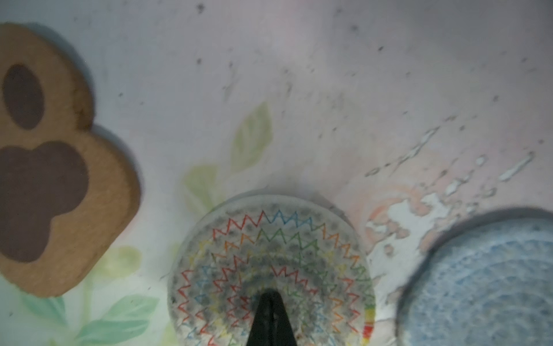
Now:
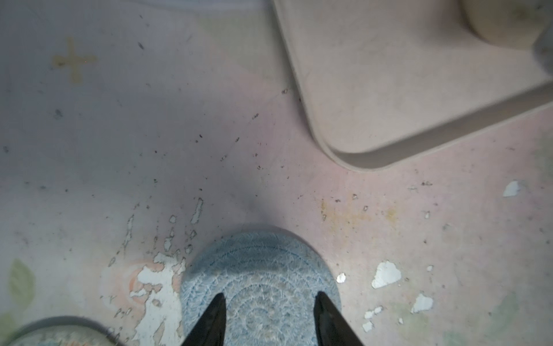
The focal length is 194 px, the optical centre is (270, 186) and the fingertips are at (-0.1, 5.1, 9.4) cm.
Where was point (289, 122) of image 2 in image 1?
out of view
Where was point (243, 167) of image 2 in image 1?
out of view
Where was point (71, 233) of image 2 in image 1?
[349, 108]
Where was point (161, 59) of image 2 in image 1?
out of view
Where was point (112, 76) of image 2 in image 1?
out of view
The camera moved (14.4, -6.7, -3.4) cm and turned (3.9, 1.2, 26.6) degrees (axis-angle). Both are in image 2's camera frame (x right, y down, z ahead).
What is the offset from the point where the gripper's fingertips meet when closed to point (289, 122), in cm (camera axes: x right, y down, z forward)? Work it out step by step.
In image 1: out of view, so can't triangulate
Depth by eye: about 12.2 cm
Right of the camera: about 1.2 cm
Down from the camera: about -3.7 cm
Offset = (right, down, depth) - fingertips = (1.2, -3.7, 12.2) - (-0.1, 5.1, 9.4) = (1.3, -8.8, 2.8) cm
If I closed now, would that point be between the fingertips? no
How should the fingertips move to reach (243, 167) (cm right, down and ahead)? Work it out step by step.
In image 1: out of view, so can't triangulate
Depth by eye: about 12.6 cm
Right of the camera = (x - centre x) * depth / focal length = (243 - 270) * 12.6 / 194 = -1.8 cm
Down from the camera = (y - centre y) * depth / focal length = (167 - 186) * 12.6 / 194 = -1.2 cm
Offset = (right, down, depth) - fingertips = (-1.8, -1.2, 12.6) - (-0.1, 5.1, 9.4) = (-1.7, -6.3, 3.2) cm
If I closed now, would that point be between the fingertips? no
